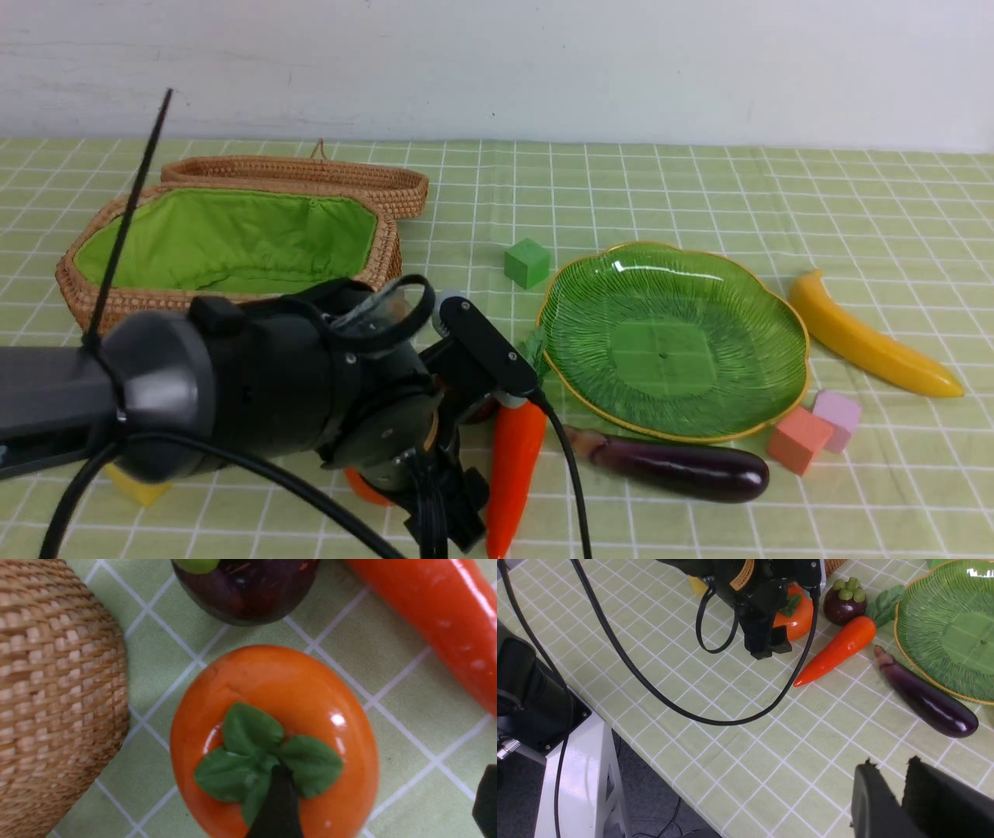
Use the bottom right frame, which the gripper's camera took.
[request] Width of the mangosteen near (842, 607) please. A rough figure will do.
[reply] 64mm.
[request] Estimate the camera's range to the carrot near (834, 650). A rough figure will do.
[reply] 498mm.
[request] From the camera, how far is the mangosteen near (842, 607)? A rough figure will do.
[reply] 516mm.
